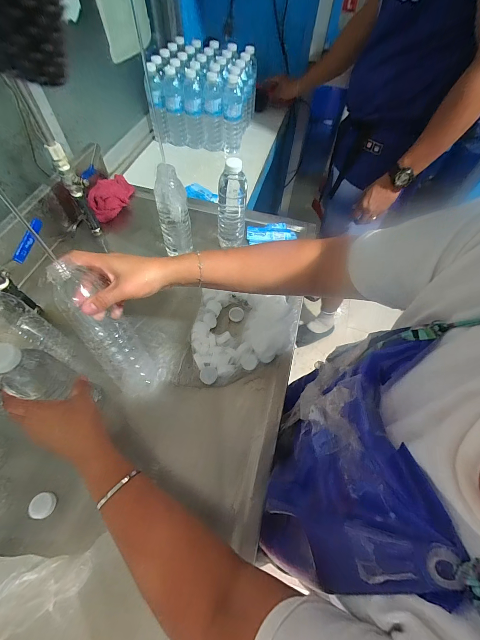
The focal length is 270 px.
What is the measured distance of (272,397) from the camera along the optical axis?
49.3 centimetres

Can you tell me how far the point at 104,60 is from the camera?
0.724 meters

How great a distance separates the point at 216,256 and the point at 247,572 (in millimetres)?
346

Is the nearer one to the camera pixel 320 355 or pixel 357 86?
pixel 357 86

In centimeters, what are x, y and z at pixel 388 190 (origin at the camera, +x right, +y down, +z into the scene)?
(41.5, -36.2, 74.8)

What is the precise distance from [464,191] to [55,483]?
6.289 feet

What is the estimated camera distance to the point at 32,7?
0.613 m

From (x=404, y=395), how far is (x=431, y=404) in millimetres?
31

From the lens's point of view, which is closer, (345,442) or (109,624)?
(345,442)

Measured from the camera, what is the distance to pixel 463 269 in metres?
0.201

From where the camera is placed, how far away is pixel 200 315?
1.795 ft

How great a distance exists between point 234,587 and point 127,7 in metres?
1.333

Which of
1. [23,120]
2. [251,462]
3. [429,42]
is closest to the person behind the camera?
[251,462]

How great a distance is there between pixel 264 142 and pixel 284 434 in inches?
41.28

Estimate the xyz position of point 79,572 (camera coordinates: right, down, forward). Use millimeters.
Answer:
(-178, 281, 296)

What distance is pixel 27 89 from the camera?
0.546 meters

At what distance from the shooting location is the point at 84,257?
33.9 cm

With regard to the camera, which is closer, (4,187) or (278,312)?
(278,312)

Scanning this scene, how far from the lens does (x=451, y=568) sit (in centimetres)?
13.2

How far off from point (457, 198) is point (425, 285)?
162.5cm

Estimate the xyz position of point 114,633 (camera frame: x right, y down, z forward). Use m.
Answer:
(-0.137, 0.340, 0.290)

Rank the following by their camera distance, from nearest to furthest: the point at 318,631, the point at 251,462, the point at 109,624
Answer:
the point at 318,631
the point at 109,624
the point at 251,462

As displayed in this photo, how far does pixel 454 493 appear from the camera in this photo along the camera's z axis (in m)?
0.144
